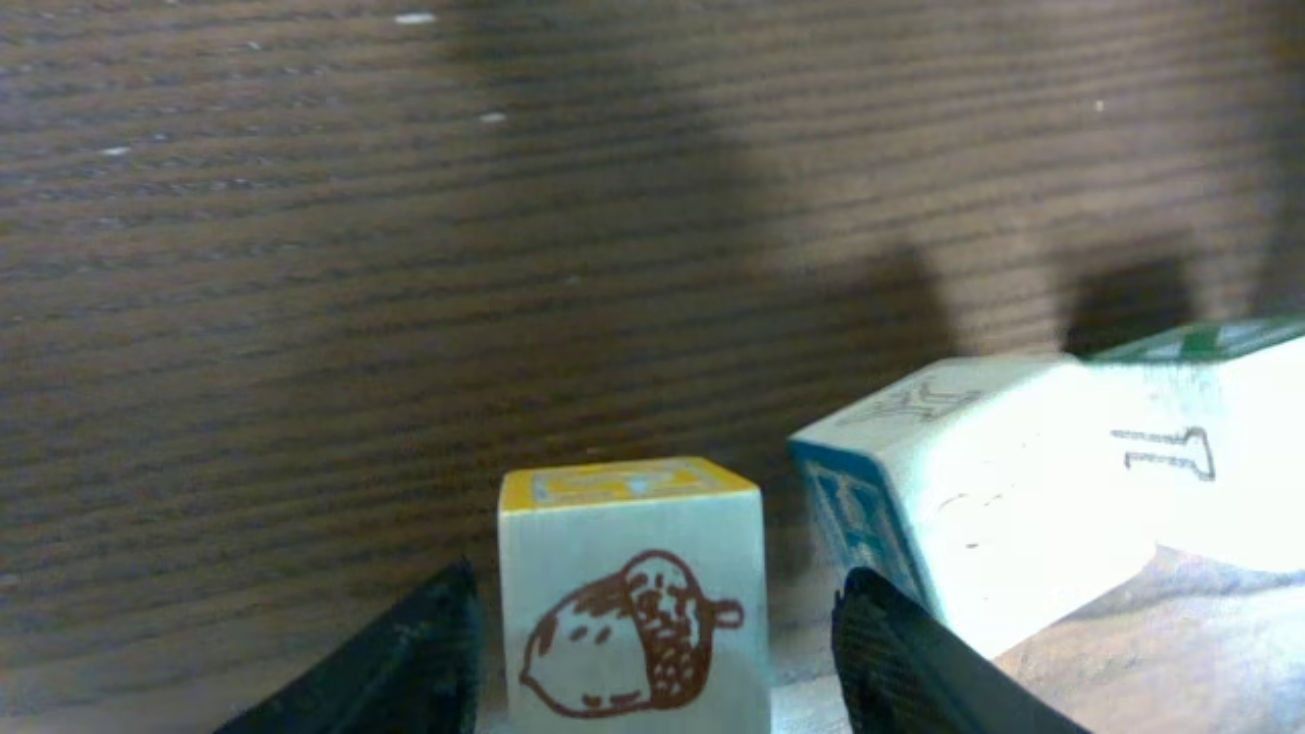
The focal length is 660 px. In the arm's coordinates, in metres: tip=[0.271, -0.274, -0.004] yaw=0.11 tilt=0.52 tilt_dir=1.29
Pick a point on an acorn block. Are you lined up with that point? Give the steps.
Acorn block: at (635, 600)
Where the gripper would land: (651, 602)
Error right in the picture ~ -0.007 m
Error up in the picture ~ 0.008 m
Picture right, in the arm's axes = (cos(yaw), sin(yaw)) = (cos(0.11), sin(0.11)) = (0.994, 0.110)
Picture up, in the arm's axes = (-sin(yaw), cos(yaw)) = (-0.110, 0.994)
Move = error right * picture right + error up * picture up = -0.007 * (0.994, 0.110) + 0.008 * (-0.110, 0.994) = (-0.008, 0.007) m
New position = tip + move = (0.271, -0.274) + (-0.008, 0.007) = (0.263, -0.267) m
Length of the move = sqrt((-0.008)**2 + 0.007**2) = 0.011 m
Lined up (within 0.02 m)? 0.011 < 0.02, so yes
